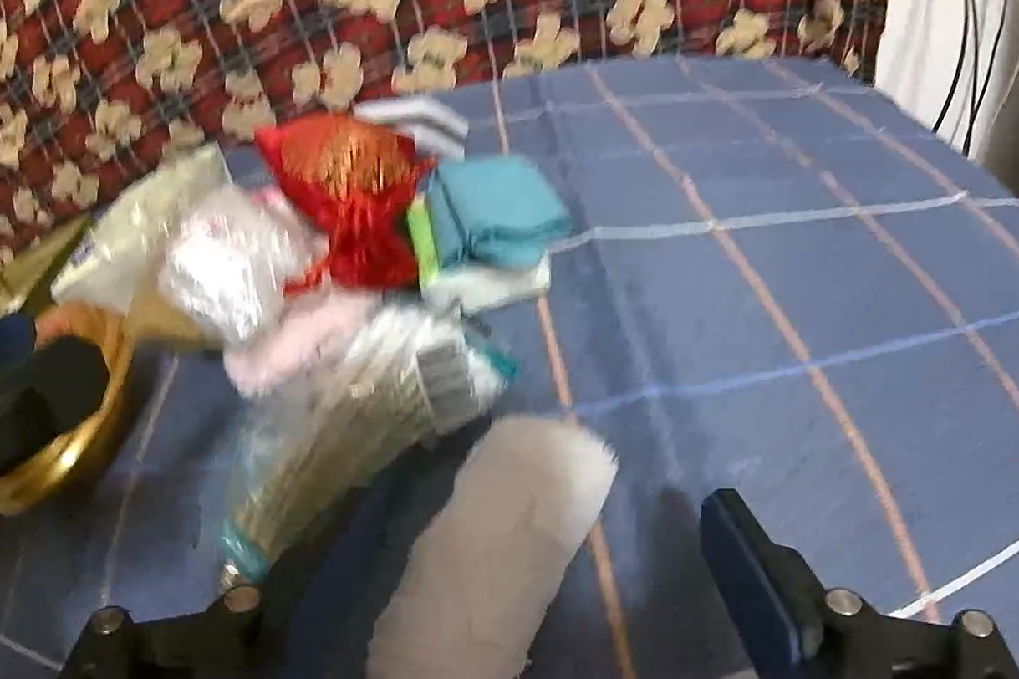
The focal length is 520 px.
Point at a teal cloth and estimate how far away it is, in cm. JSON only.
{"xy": [498, 214], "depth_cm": 17.9}
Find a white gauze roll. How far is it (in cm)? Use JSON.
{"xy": [456, 630], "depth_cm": 9.8}
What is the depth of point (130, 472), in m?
0.161
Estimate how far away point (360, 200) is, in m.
0.184
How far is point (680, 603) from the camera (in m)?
0.118
